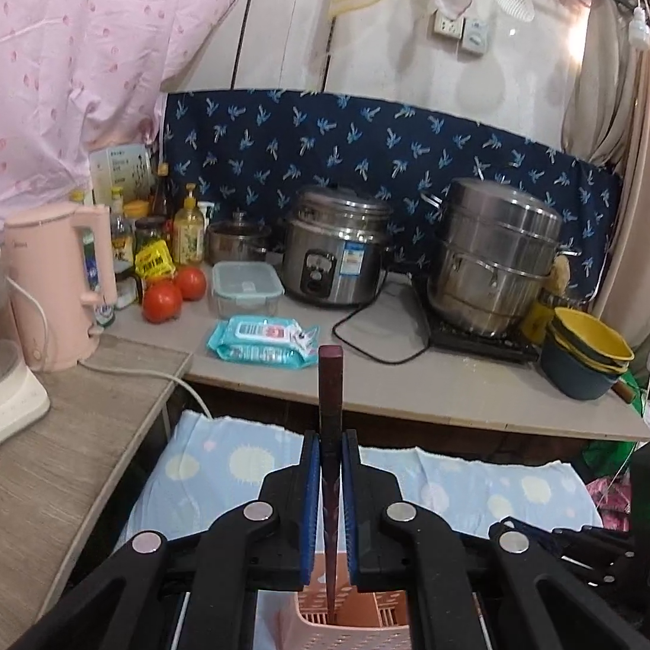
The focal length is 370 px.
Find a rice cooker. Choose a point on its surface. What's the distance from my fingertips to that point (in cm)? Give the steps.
Where the fingertips would meet: pixel (329, 440), depth ~ 13.1 cm
Rice cooker: pixel (336, 232), depth ~ 75.1 cm
Ahead = object depth - fingertip depth = 75.1 - 13.1 = 62.0 cm
Right of the fingertips ~ 1.5 cm
Down from the fingertips ~ -27.4 cm
Distance = sqrt(ahead**2 + right**2 + down**2) = sqrt(62.0**2 + 1.5**2 + (-27.4)**2) = 67.8 cm
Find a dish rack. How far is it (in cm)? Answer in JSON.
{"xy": [370, 630], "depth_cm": 18.7}
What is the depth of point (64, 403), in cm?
41.3
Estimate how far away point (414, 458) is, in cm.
52.4
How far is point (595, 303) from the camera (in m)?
0.928
